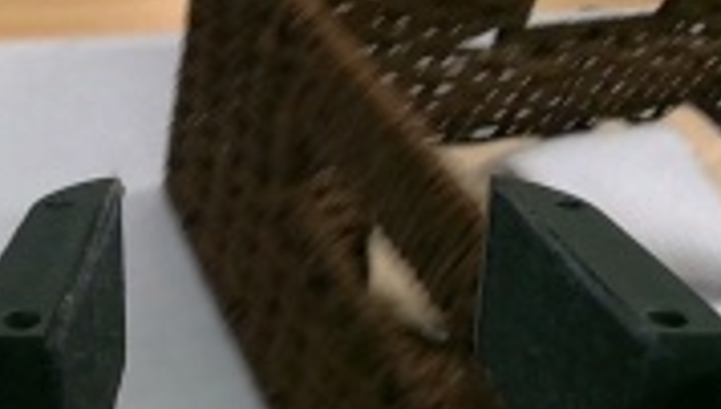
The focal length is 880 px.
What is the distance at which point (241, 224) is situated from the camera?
27.9 cm

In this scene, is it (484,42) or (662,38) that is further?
(662,38)

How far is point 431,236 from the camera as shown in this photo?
19.1cm

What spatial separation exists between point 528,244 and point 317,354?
157mm

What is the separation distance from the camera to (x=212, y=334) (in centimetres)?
29.7

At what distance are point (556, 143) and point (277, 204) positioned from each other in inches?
5.17

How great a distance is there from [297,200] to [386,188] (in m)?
0.049

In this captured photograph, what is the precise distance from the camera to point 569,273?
0.286ft

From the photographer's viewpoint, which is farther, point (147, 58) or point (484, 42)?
point (147, 58)

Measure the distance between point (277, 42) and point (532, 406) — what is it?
16.3cm

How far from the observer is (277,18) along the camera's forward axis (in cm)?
23.7

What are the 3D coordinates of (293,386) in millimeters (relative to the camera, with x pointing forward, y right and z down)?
(260, -20, 54)

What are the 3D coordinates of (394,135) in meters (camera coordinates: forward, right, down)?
(0.199, 0.007, -0.015)

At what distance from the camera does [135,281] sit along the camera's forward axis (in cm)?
30.5

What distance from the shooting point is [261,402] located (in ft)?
0.919

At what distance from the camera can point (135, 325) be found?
0.951ft

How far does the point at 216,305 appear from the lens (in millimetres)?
306

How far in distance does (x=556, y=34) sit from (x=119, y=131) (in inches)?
7.43

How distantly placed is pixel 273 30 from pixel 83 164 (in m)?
0.141

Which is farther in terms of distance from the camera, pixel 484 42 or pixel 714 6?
pixel 714 6

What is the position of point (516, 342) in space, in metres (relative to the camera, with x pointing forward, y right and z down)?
(0.098, 0.016, 0.015)
